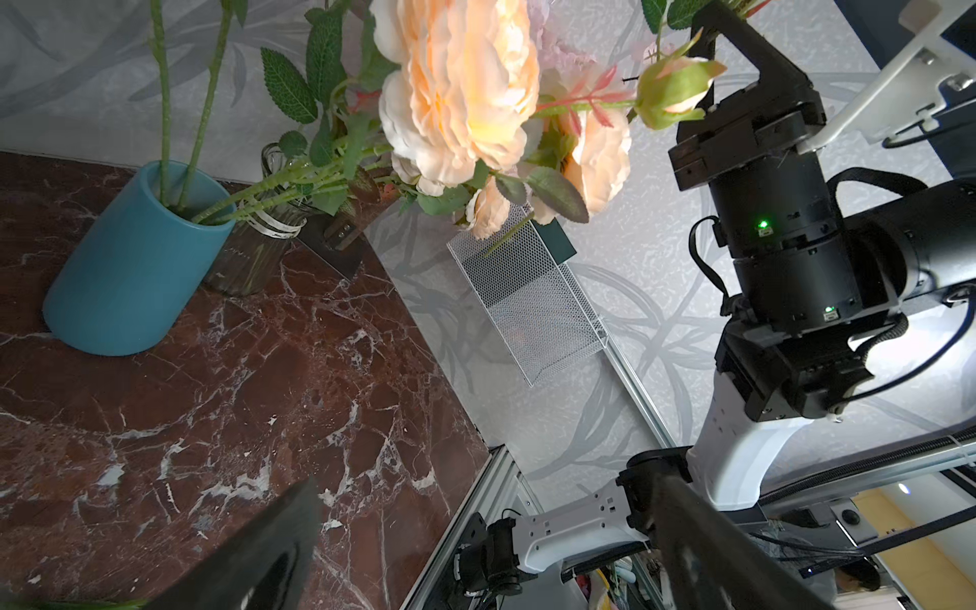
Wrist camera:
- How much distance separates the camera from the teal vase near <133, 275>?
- Depth: 30.8 centimeters.
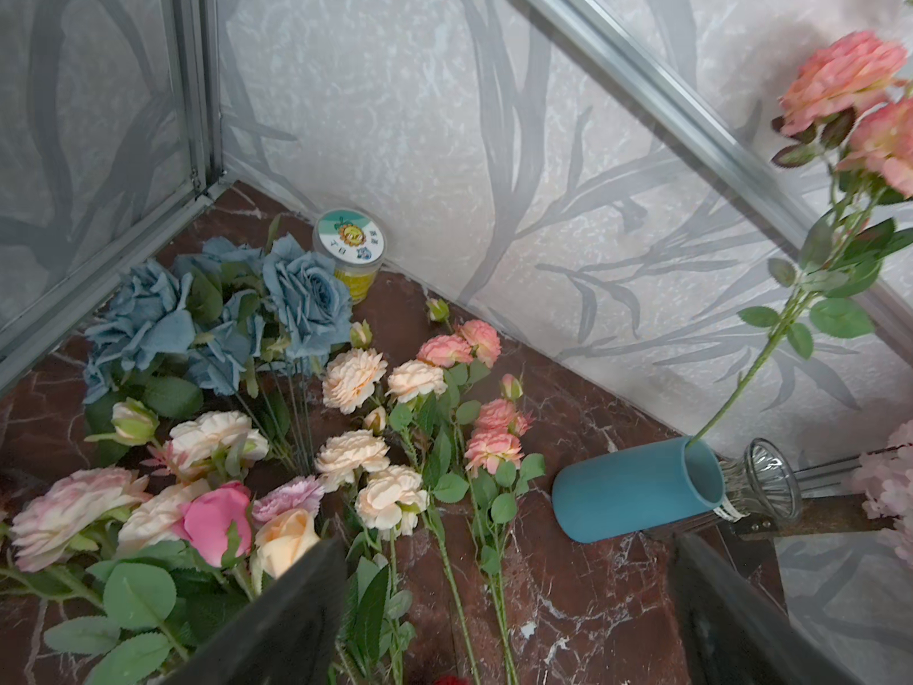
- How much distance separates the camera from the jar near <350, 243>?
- Depth: 46.0 centimeters.
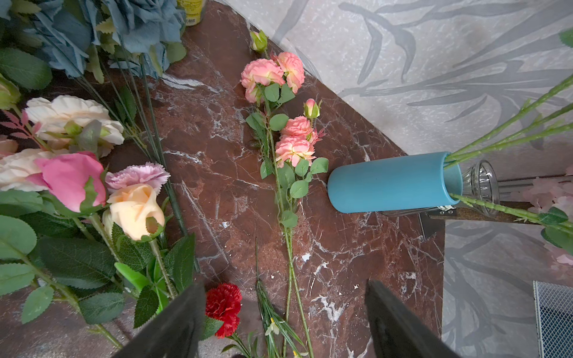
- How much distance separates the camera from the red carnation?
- Depth: 26.9 centimeters.
